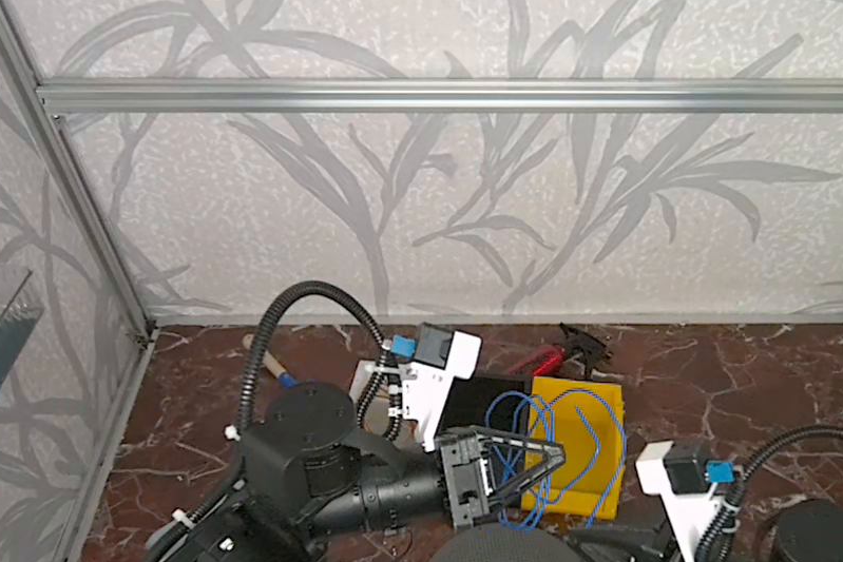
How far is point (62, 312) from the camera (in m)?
1.070
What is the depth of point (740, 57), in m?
0.958
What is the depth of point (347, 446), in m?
0.495
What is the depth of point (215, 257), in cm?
119.2
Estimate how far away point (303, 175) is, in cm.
107.5
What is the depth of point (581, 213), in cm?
114.1
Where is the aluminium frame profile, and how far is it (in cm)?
(58, 98), 95.7 cm
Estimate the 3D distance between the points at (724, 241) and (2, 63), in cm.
97.9
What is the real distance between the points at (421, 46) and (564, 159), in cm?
24.8
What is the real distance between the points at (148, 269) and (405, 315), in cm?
40.2
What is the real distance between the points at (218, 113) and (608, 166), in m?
0.524
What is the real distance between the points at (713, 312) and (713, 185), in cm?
25.1
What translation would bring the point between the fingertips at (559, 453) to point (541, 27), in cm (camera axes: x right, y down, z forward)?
1.4, -48.1, 33.2
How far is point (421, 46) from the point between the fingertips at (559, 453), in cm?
59.4
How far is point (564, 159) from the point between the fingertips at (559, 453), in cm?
60.0
